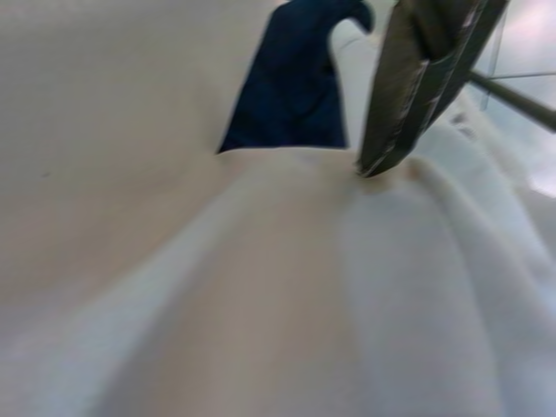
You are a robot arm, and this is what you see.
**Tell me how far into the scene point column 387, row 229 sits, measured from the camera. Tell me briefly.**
The depth of point column 387, row 229 is 0.09 m.

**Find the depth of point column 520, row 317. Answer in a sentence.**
Seen from the camera, point column 520, row 317 lies at a depth of 0.07 m.

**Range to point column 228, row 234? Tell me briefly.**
The depth at point column 228, row 234 is 0.08 m.

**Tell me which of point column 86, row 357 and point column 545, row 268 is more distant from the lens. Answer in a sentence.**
Between point column 86, row 357 and point column 545, row 268, the object deeper in the scene is point column 545, row 268.

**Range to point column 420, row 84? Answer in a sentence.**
Relative to the camera, point column 420, row 84 sits at a depth of 0.07 m.

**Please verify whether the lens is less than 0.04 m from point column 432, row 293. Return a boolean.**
false

